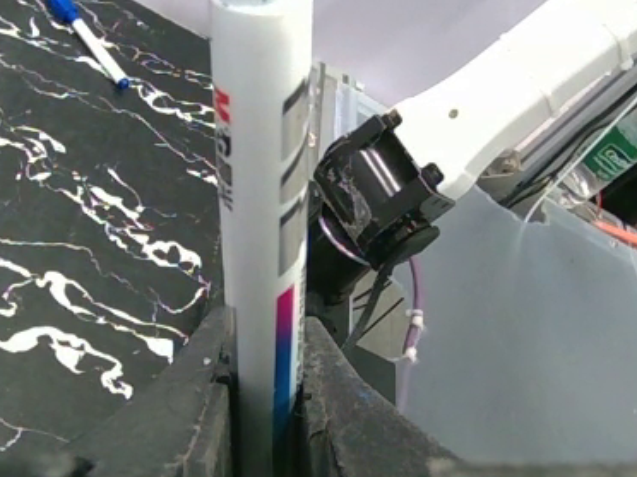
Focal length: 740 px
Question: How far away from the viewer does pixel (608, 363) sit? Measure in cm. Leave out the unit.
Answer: 77.0

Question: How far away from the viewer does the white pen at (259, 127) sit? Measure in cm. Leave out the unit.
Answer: 7.9

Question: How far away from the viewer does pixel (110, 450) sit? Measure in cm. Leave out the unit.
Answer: 7.6

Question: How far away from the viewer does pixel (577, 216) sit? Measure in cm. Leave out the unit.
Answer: 91.3

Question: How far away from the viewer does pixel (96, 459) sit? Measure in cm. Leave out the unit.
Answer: 7.2

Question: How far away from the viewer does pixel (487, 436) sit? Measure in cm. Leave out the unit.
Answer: 59.8

